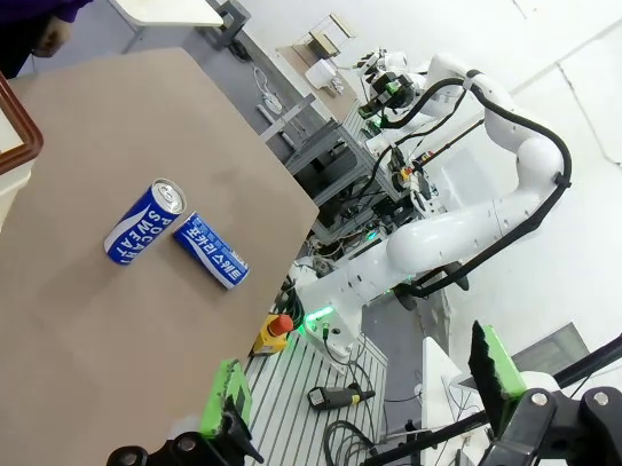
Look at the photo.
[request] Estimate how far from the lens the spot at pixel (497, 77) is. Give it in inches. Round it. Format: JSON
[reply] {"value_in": 143}
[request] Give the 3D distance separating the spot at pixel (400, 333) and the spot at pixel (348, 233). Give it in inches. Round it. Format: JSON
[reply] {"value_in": 39}
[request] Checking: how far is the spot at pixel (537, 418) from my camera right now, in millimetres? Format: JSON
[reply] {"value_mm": 81}
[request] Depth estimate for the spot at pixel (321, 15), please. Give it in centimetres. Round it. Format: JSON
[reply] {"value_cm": 369}
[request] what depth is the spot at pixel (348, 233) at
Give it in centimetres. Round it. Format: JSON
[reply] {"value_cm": 287}
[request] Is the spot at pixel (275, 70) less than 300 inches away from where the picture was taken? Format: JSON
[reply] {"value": true}
